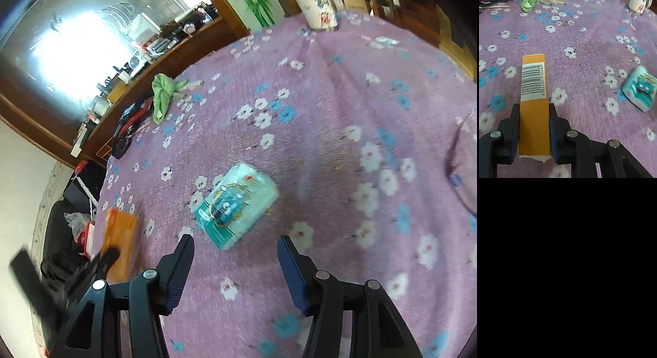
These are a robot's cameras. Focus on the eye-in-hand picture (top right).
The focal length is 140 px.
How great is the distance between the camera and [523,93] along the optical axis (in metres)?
0.11

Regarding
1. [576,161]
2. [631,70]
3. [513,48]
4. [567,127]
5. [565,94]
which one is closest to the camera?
[576,161]

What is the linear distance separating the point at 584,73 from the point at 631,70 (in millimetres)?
105

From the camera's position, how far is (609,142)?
0.261ft

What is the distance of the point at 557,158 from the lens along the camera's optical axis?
72 millimetres

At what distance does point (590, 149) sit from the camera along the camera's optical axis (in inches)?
2.86

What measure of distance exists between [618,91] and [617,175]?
168 mm

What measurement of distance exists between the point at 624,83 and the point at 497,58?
8.65 inches

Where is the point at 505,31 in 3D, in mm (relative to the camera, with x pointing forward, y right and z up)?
(246, -127, 119)

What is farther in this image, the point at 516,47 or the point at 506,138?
the point at 516,47

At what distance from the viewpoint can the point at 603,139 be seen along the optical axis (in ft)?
0.54

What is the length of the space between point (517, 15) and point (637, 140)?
1.194 ft

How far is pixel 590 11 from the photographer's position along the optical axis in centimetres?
37.2

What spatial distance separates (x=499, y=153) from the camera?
0.07 metres

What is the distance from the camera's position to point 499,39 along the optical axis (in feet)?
0.75

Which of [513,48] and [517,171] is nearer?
[517,171]

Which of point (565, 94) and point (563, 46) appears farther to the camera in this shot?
point (563, 46)

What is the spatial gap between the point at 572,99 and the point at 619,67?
0.12 metres

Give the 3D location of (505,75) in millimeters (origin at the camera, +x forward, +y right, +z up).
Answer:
(187, -92, 20)

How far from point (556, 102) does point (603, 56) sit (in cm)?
13.5

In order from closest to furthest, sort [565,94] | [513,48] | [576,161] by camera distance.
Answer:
[576,161]
[565,94]
[513,48]

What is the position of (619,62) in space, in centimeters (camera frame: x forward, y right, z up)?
(25.1, 10.2, 4.7)

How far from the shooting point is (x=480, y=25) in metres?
0.25
